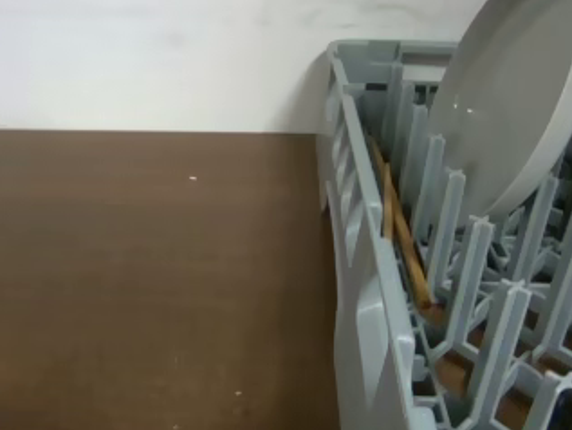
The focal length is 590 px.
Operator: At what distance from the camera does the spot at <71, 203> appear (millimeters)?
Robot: about 485 millimeters
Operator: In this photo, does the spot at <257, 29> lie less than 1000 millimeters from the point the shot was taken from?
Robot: yes
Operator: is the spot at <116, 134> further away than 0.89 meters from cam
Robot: no
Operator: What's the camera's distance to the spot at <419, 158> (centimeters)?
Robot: about 44.4 centimeters
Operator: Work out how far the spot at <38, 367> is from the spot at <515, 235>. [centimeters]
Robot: about 33.1 centimeters
